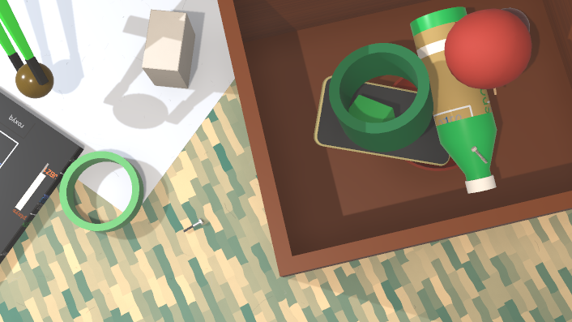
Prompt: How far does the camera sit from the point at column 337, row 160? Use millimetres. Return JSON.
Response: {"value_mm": 781}

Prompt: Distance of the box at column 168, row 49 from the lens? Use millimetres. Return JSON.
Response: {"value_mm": 736}

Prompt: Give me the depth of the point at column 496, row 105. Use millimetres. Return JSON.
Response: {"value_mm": 790}

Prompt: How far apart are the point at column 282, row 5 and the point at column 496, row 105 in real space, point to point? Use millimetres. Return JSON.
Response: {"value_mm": 284}

